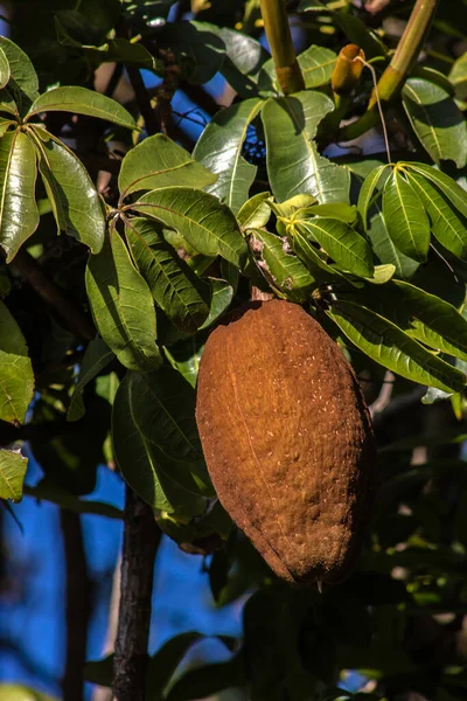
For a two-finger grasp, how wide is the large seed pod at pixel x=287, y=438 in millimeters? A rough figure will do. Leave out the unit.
113
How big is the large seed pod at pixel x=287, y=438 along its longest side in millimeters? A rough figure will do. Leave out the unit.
190
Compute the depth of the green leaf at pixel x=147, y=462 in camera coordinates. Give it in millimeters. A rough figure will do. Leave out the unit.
1096
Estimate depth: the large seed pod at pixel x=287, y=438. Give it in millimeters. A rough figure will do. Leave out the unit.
942
